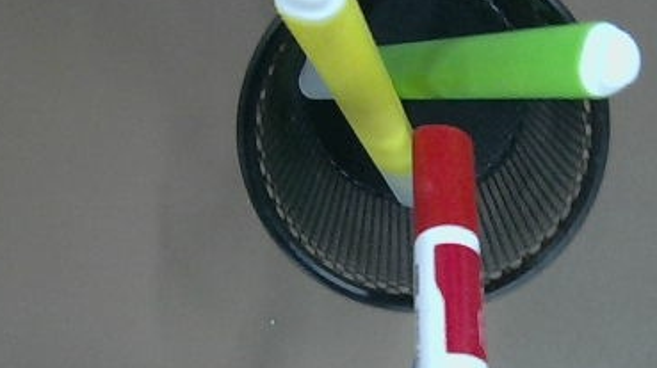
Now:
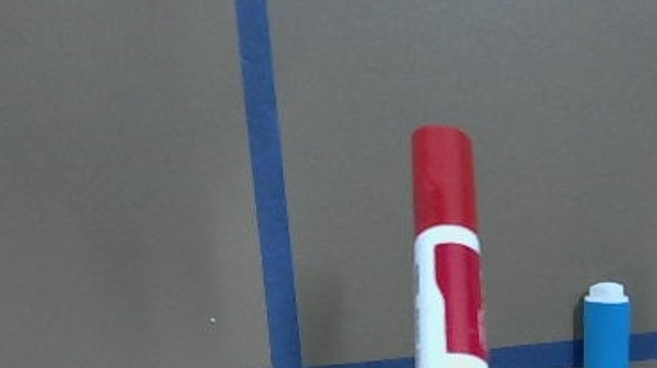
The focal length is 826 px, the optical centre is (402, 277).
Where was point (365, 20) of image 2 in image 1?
out of view
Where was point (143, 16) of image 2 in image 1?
out of view
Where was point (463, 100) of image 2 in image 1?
out of view
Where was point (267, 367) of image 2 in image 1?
out of view
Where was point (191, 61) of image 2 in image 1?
out of view
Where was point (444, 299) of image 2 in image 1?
moved
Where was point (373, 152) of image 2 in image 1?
out of view
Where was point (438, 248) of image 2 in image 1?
moved
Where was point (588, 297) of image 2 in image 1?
out of view
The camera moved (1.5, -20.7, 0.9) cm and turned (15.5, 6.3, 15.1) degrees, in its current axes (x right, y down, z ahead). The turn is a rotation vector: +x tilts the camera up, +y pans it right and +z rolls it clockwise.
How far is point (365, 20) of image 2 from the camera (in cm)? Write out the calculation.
Match in image 1: out of view, so can't triangulate
Depth by eye ≈ 27.3 cm
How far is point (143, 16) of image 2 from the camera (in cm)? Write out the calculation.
Match in image 1: out of view, so can't triangulate
Depth by eye ≈ 26.1 cm
